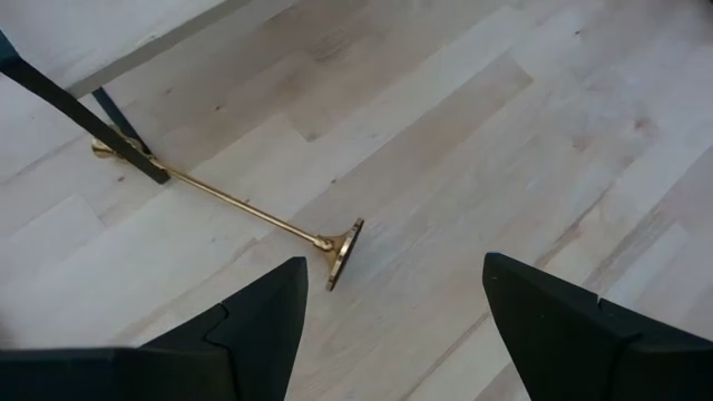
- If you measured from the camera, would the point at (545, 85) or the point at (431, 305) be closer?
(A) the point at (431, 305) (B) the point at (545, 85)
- A
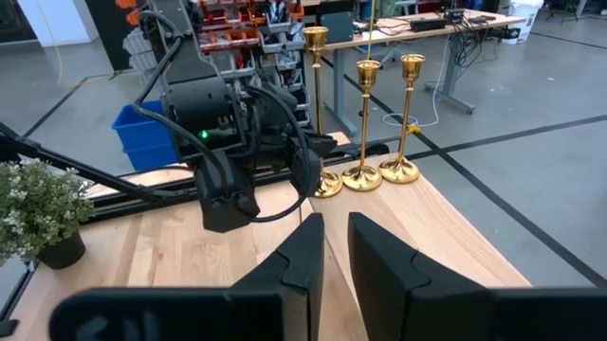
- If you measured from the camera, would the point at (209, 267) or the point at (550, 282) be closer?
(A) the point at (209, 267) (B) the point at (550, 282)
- A
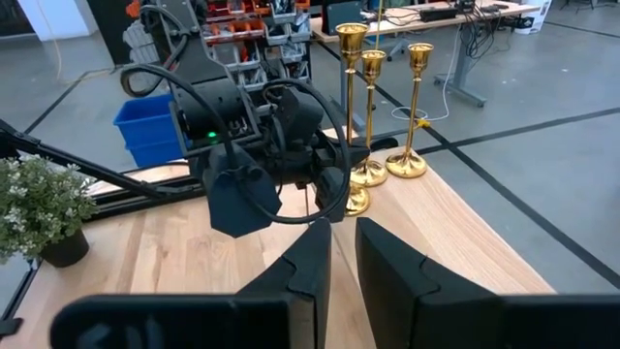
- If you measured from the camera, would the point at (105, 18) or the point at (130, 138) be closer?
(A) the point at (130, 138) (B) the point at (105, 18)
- A
